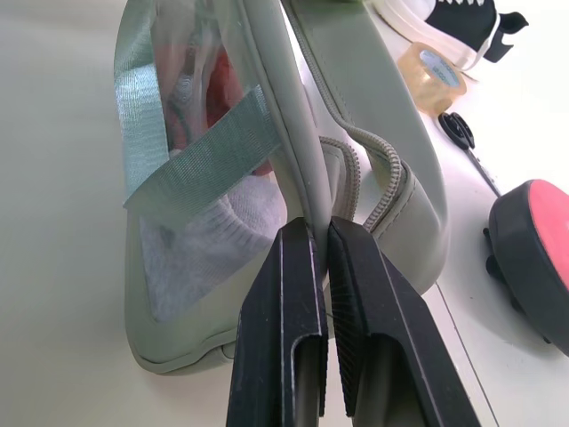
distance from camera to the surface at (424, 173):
4.5 in
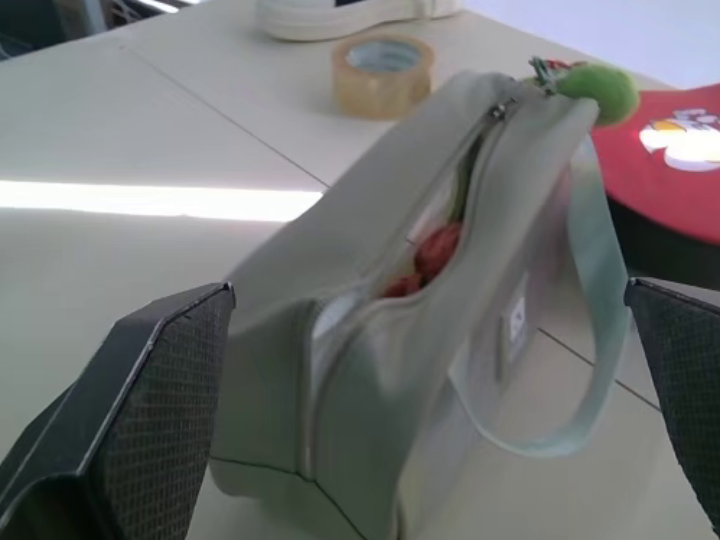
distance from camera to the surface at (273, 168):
18.5 in
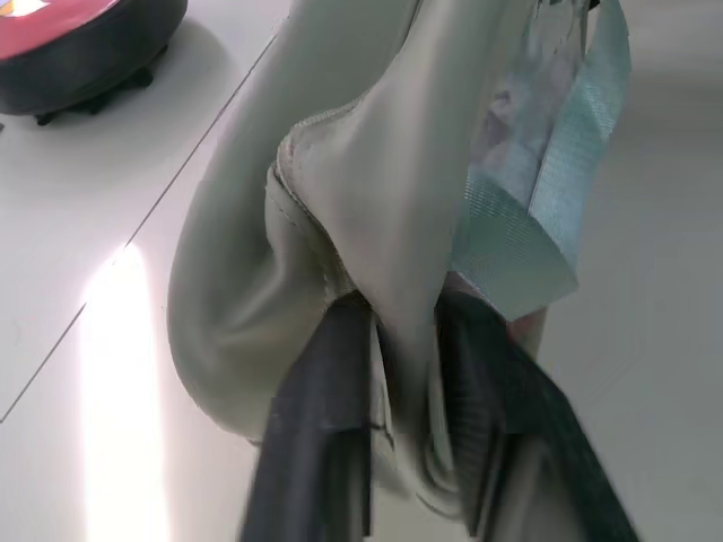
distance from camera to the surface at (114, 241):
11.8 in
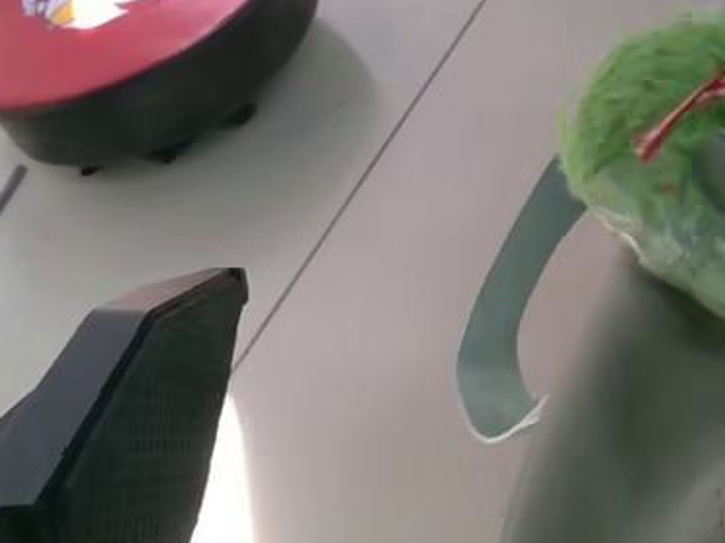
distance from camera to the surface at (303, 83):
17.4 in
